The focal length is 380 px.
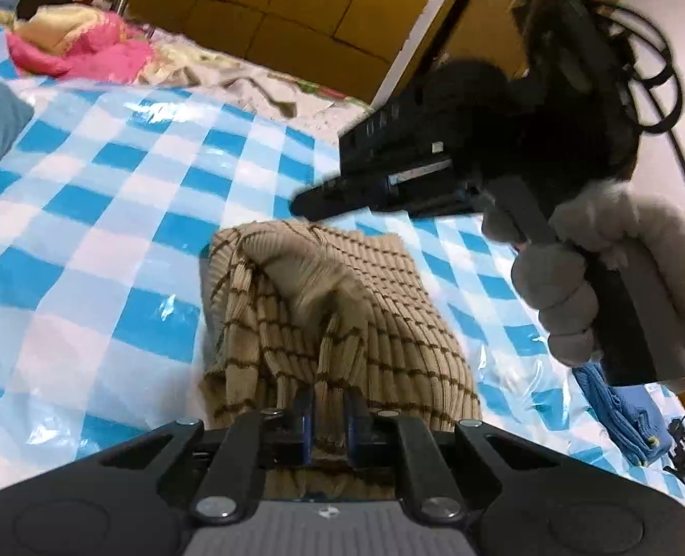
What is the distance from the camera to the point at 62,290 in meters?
0.209

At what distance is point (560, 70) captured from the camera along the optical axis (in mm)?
109

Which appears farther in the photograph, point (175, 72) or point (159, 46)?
point (159, 46)

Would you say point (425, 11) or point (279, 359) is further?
point (425, 11)

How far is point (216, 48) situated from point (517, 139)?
229.9cm

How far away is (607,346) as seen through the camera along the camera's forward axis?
130mm

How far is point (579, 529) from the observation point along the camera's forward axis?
0.045 metres

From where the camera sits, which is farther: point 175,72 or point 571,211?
point 175,72

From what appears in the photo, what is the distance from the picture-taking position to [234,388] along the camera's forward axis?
202mm

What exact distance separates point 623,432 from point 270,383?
490 millimetres

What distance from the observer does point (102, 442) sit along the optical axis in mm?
153

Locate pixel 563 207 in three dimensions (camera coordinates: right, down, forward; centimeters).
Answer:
(8.4, -2.8, 12.7)

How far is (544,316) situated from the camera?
0.148 meters

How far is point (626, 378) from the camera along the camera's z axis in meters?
0.124

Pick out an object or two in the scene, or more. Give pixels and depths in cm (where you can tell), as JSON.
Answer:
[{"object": "crumpled blue garment", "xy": [623, 410], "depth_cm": 41.2}, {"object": "checked sheet", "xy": [83, 216], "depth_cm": 27.4}, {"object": "grey glove", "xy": [681, 243]}, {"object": "sweater", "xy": [324, 318]}]

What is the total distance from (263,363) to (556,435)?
342 mm

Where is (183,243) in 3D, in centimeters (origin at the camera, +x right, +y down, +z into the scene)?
(-13.6, -3.1, 31.1)

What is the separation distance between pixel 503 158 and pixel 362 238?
0.861 feet
